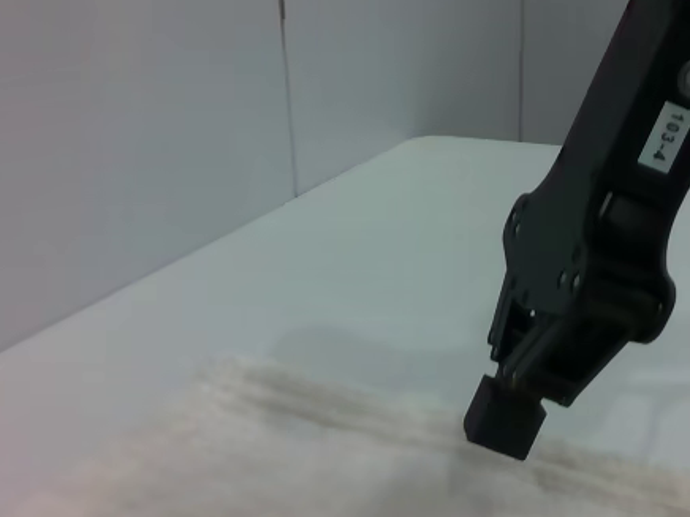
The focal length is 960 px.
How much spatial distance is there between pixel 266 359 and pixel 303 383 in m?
0.03

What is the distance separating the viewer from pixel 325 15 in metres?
0.68

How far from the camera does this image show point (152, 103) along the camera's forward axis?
549mm

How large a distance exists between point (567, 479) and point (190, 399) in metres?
0.17

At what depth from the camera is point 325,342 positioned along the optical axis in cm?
47.6

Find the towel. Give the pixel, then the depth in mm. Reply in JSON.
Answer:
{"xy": [276, 516], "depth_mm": 349}

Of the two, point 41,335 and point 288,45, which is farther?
point 288,45

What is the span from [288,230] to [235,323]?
141mm

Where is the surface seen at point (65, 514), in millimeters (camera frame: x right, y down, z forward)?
(-102, 94, 362)

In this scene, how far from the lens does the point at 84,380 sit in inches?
18.11

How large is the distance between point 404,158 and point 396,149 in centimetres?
2.7

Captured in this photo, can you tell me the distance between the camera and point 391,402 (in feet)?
1.36

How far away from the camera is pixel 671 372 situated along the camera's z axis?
1.383 feet

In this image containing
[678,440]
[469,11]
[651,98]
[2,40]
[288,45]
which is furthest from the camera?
[469,11]

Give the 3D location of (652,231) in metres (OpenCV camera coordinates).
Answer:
(0.072, -0.006, 0.223)

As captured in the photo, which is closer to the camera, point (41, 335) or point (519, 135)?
point (41, 335)

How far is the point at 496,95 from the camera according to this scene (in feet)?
3.13

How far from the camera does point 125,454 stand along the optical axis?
1.299ft
